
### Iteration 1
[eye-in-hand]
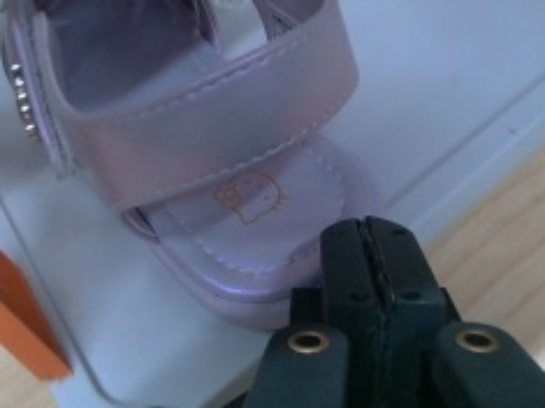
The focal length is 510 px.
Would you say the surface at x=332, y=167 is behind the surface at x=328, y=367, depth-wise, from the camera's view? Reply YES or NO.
YES.

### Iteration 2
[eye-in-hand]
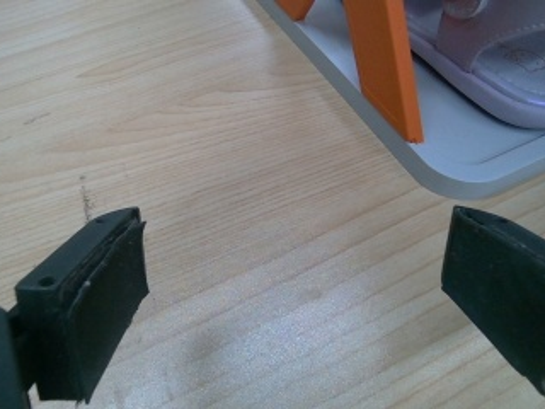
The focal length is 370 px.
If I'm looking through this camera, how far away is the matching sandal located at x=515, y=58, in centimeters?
17.0 centimetres.
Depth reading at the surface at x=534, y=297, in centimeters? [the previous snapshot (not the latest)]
11.8 centimetres.
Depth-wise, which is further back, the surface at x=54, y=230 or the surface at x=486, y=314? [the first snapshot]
The surface at x=54, y=230.

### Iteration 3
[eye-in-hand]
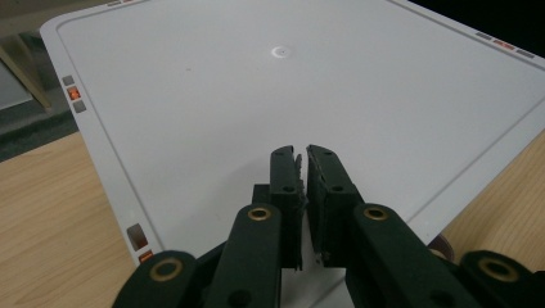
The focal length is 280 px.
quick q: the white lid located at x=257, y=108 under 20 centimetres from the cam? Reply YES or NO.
YES.
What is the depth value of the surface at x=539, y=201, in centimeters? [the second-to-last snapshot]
15.9 centimetres.

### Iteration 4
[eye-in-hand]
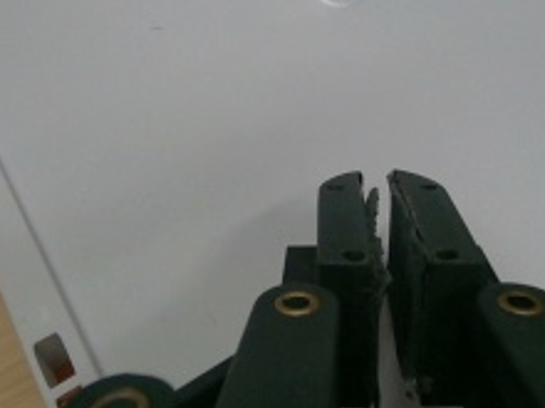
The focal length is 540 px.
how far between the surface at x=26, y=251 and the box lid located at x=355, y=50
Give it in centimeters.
9.9 centimetres.
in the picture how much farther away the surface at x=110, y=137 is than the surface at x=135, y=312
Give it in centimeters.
2.9 centimetres.
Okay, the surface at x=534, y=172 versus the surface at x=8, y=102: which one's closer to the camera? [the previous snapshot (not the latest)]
The surface at x=534, y=172.
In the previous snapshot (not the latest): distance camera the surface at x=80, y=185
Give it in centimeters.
31.0 centimetres.
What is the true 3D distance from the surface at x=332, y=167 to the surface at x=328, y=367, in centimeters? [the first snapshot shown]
7.6 centimetres.
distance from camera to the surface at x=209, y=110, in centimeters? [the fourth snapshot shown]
14.0 centimetres.
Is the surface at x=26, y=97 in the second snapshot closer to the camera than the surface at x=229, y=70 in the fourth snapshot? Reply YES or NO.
NO.
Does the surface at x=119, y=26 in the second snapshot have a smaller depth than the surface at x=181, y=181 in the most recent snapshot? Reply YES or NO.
NO.
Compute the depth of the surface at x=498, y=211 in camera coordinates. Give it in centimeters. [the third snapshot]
29.5 centimetres.
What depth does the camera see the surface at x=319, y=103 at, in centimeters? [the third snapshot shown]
14.5 centimetres.
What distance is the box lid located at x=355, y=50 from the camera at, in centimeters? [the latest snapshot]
15.2 centimetres.
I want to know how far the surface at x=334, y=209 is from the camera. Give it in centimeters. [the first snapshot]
12.0 centimetres.
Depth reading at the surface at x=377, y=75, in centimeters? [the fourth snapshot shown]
14.6 centimetres.
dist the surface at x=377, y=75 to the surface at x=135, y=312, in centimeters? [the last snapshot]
8.8 centimetres.
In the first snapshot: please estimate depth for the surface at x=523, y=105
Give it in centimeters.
14.1 centimetres.
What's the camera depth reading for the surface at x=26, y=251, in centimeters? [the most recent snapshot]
11.4 centimetres.
